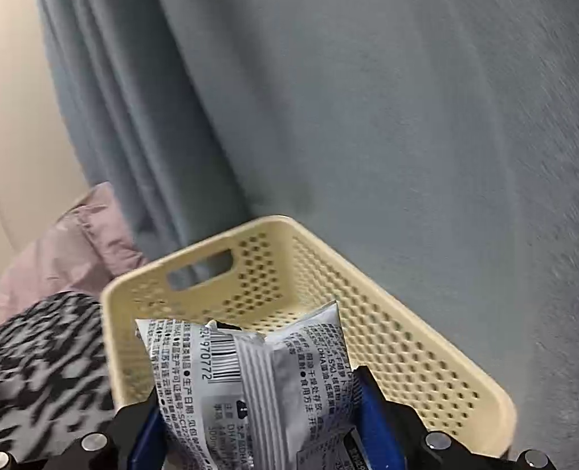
Seen from the camera, of the surface at (x=126, y=173) and the surface at (x=151, y=435) the further one is the surface at (x=126, y=173).
The surface at (x=168, y=348) has a depth from the camera of three inches.
Seen from the camera, of the surface at (x=143, y=458) and the surface at (x=283, y=126) the further one is the surface at (x=283, y=126).
Comparing the surface at (x=421, y=208) and the surface at (x=90, y=331), the more distant object is the surface at (x=90, y=331).
Straight-line distance, the surface at (x=421, y=208) to the surface at (x=90, y=331): eleven inches.
